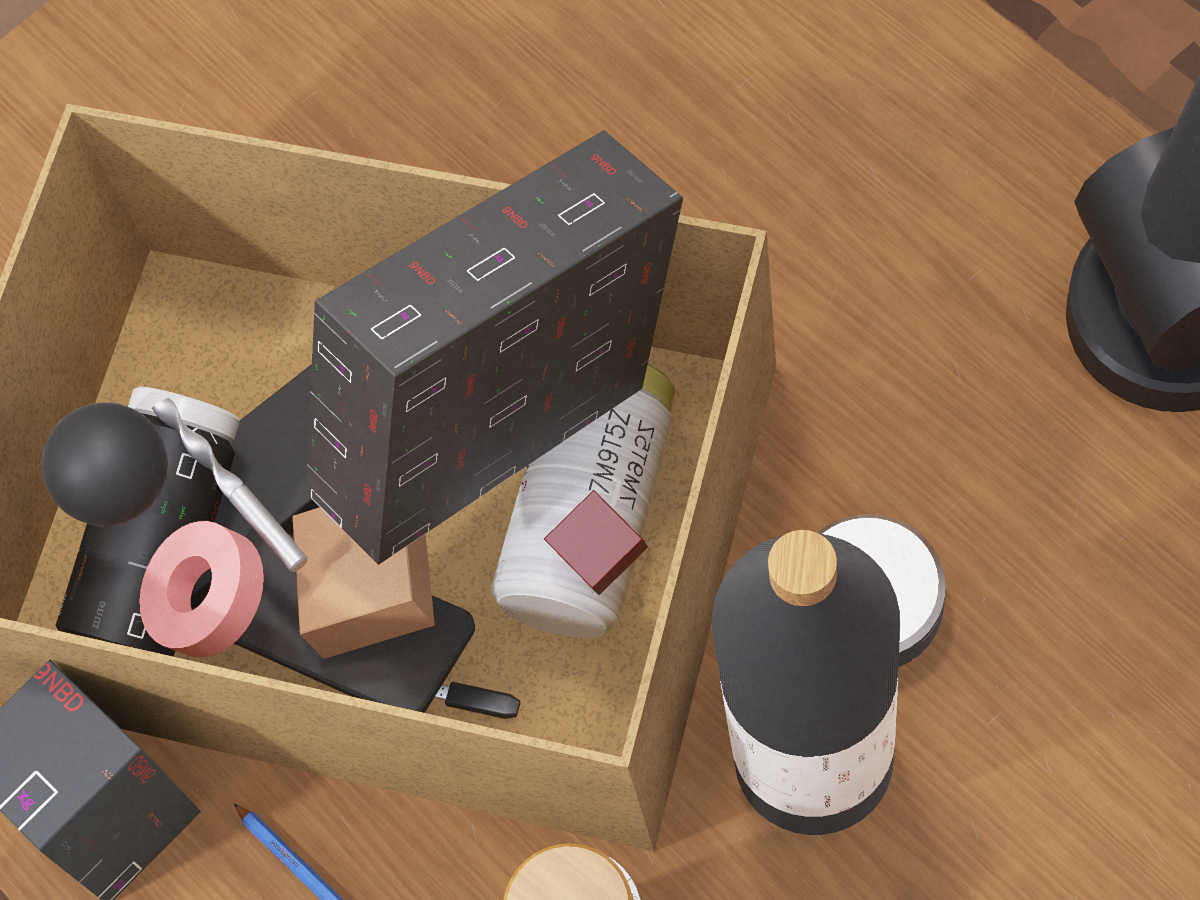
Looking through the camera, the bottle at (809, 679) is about 1.13m away.
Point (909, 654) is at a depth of 1.37m.
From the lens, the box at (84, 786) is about 1.27m away.
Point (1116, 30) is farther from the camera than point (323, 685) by 0.90m.
